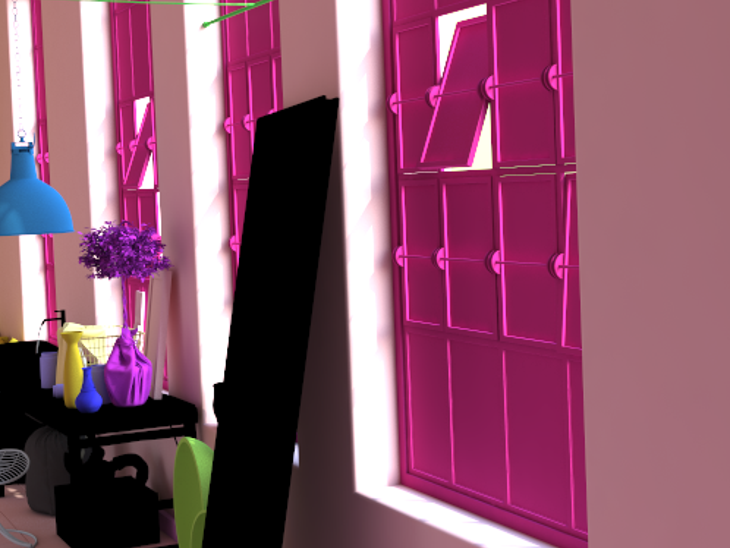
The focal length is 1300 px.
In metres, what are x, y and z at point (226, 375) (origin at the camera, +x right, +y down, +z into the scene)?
(-0.60, 0.44, 5.62)

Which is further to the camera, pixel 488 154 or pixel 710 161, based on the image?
pixel 488 154

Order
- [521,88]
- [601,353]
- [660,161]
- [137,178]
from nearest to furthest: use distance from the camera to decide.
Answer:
[660,161]
[601,353]
[521,88]
[137,178]

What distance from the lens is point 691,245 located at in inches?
126

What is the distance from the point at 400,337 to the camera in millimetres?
5031

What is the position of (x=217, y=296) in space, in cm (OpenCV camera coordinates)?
(-75, 12, 662)

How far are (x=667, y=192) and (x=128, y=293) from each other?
18.6 feet

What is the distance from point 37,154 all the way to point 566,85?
7.32 m

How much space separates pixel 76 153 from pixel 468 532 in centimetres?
505

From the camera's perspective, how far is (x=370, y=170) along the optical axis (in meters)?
5.00

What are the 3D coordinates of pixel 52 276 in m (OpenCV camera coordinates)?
(-2.53, 0.02, 10.44)

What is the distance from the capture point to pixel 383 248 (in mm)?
5038

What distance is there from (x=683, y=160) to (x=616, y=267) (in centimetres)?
39

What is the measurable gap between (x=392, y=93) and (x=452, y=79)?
41 centimetres

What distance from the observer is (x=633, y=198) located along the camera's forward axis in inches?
133

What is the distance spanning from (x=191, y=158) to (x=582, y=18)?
3.35 m

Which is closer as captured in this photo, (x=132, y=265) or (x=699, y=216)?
(x=699, y=216)

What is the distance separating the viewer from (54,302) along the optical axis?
1040 centimetres

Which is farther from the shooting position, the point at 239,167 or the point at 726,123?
the point at 239,167

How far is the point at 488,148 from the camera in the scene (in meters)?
11.9

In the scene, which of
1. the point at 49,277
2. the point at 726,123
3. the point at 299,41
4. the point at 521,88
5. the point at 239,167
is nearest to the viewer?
the point at 726,123

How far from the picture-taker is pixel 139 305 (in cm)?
815

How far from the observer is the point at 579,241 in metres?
3.60
